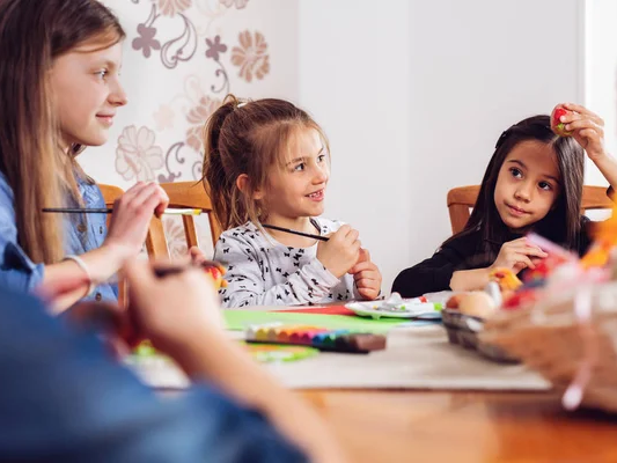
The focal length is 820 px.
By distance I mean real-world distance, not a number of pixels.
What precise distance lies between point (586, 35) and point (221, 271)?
1860 millimetres

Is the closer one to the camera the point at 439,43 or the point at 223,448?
the point at 223,448

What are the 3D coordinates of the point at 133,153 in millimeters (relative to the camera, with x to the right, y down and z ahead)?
(-540, -241, 2515)

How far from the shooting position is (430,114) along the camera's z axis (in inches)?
122

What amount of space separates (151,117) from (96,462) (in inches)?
94.3

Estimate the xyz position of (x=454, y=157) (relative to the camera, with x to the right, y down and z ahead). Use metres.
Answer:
(0.54, -0.27, 3.01)

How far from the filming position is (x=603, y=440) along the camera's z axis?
1.48ft

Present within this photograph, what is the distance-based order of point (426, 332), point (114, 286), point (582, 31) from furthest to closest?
point (582, 31), point (114, 286), point (426, 332)

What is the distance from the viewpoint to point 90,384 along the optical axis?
0.82 ft

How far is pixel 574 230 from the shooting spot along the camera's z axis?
5.89 ft

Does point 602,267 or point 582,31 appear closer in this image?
point 602,267

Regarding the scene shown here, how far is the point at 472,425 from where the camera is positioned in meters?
0.48

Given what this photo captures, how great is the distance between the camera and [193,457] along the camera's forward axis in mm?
260

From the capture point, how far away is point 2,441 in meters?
0.24

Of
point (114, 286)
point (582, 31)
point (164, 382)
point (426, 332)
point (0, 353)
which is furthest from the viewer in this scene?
point (582, 31)

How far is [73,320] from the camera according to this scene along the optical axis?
435mm

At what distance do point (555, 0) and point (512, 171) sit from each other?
3.70ft

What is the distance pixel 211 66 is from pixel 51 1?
1469mm

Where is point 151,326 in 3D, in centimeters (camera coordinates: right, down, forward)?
(-7, 4, 37)

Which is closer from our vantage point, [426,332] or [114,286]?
[426,332]

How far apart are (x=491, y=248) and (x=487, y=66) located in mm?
1236

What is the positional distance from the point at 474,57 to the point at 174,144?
114 centimetres

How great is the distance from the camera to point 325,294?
177 cm
